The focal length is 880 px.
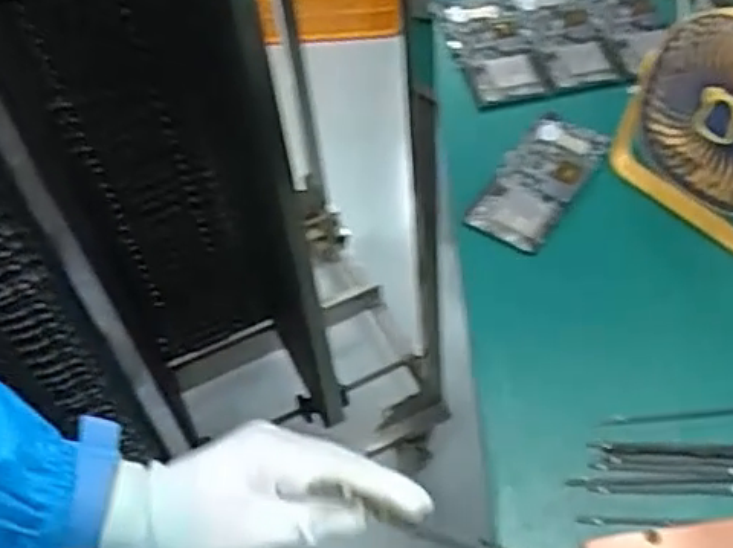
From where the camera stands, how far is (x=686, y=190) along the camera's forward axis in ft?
2.389

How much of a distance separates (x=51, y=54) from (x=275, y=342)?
649 millimetres

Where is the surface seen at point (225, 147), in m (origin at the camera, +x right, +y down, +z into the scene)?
(-0.164, -0.149, 1.034)

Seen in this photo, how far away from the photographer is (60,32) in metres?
0.830

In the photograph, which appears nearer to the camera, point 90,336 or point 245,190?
point 90,336

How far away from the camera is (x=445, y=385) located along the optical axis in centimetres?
132.3

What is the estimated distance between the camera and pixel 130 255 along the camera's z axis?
108.7cm

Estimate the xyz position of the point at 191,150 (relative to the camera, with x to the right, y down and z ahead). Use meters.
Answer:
(-0.201, -0.144, 1.024)

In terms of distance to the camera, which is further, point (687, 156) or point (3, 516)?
point (687, 156)

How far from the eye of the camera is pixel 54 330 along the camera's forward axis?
0.842m

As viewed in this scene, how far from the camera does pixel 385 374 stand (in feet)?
4.437

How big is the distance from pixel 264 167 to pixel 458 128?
302 mm

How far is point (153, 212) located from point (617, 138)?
56.8 centimetres

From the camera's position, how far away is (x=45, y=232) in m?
0.747

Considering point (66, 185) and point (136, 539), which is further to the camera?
point (66, 185)

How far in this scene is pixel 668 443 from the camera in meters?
0.610

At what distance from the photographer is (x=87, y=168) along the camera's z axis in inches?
37.89

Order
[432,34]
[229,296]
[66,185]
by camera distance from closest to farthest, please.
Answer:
1. [432,34]
2. [66,185]
3. [229,296]

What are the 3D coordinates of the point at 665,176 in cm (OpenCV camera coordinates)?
(25.7, -8.4, 73.8)

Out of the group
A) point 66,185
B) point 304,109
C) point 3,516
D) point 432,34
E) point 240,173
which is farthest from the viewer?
point 304,109

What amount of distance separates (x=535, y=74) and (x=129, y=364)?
0.511m

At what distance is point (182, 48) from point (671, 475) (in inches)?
24.69

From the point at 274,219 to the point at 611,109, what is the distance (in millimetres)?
488
